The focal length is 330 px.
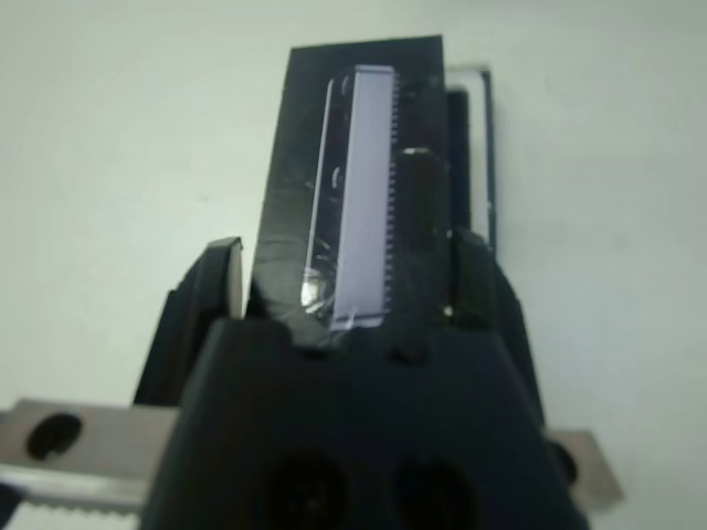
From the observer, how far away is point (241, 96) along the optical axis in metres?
0.225

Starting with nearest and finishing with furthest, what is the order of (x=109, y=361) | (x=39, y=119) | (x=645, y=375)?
1. (x=645, y=375)
2. (x=109, y=361)
3. (x=39, y=119)

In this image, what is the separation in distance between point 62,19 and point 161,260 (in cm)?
31.5

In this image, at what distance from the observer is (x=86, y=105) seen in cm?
25.7

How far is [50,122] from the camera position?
0.261m

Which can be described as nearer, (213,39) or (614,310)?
(614,310)

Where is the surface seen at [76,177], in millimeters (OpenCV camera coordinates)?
(-187, -65, 235)

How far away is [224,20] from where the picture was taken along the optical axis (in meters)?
0.253

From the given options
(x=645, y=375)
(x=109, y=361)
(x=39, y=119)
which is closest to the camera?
(x=645, y=375)

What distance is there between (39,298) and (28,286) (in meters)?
0.015

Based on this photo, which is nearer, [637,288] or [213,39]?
[637,288]

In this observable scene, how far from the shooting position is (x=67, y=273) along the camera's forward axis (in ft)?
0.693

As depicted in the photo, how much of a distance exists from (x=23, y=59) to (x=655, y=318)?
0.524 metres

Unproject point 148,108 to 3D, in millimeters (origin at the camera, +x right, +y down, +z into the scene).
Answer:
(-138, -117, 241)

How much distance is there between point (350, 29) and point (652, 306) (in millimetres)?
237

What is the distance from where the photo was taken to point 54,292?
0.687ft

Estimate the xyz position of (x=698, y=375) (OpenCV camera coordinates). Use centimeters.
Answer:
(15.1, 4.5, 12.9)

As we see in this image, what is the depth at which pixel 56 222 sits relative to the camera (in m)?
0.226

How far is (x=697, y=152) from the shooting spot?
151 millimetres

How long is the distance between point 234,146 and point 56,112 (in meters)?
0.177

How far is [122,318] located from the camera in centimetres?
19.4

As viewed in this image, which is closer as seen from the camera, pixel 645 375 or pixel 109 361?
pixel 645 375

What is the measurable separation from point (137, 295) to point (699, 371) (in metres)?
0.279
